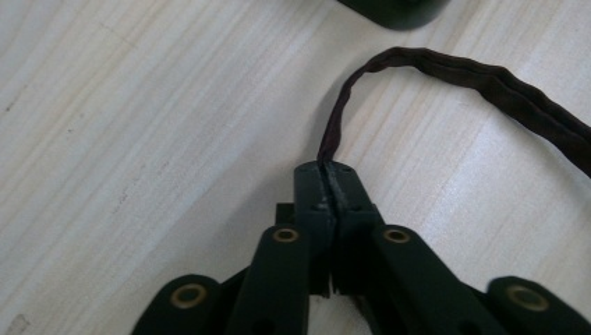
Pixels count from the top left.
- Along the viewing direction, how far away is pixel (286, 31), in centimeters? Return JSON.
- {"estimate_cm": 11.9}
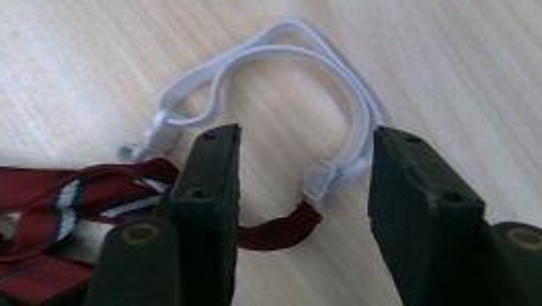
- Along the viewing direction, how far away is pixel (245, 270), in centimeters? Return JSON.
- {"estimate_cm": 14.0}
